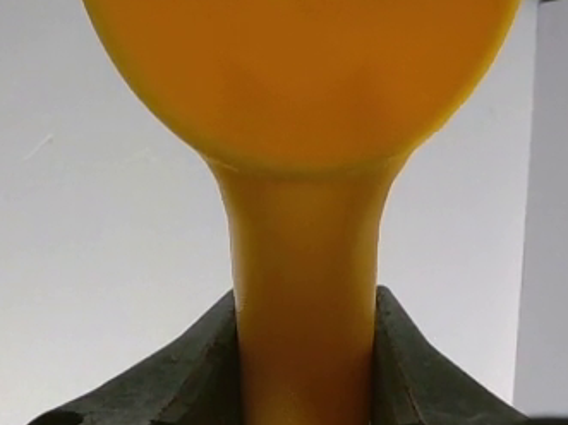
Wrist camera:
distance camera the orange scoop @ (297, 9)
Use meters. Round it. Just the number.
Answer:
0.08
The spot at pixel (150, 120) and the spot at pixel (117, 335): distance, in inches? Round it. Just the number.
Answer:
6
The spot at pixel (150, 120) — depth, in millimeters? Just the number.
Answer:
472
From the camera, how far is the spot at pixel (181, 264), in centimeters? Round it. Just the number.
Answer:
50
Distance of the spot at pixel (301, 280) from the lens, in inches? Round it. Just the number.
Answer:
4
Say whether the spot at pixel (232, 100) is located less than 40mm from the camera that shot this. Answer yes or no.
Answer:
No.
